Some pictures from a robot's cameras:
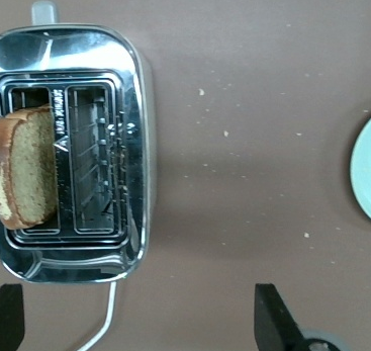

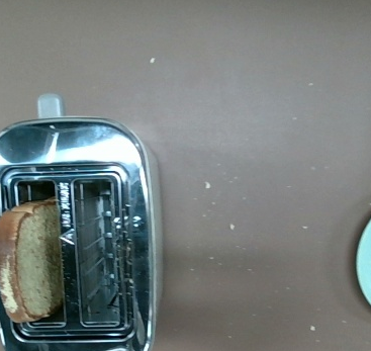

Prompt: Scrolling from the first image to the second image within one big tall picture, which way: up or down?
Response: Up

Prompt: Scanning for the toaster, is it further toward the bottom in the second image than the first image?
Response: Yes

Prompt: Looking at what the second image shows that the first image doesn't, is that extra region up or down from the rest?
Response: Up

